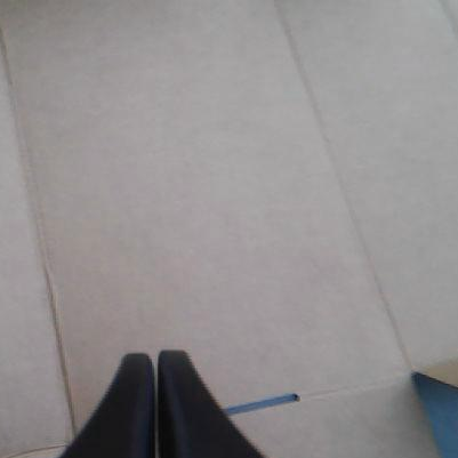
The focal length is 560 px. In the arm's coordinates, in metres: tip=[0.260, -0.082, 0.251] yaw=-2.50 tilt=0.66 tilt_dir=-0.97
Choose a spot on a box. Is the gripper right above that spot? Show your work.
Box: pixel (190, 170)
Where the gripper would land: (147, 408)
Error right in the picture ≈ 0.028 m
Error up in the picture ≈ 0.129 m
Picture right, in the arm's axes = (cos(yaw), sin(yaw)) = (cos(-2.50), sin(-2.50)) = (-0.801, -0.598)
Picture up, in the arm's axes = (-sin(yaw), cos(yaw)) = (0.598, -0.801)
Move = error right × picture right + error up × picture up = 0.028 × (-0.801, -0.598) + 0.129 × (0.598, -0.801) = (0.055, -0.120) m
New position = tip + move = (0.260, -0.082) + (0.055, -0.120) = (0.315, -0.202) m
Length of the move = √(0.055² + (-0.120)²) = 0.132 m
Lined up (within 0.02 m)? 0.132 ≥ 0.02, so no
